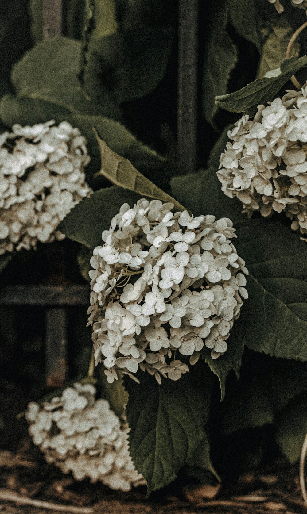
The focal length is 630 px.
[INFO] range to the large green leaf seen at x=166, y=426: 23.1 in
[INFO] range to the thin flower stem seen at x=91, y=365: 27.5 in
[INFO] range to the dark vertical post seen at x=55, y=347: 29.6 in
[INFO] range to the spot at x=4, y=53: 36.5 in
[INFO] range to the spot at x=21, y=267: 30.4 in
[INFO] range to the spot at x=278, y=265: 23.5 in
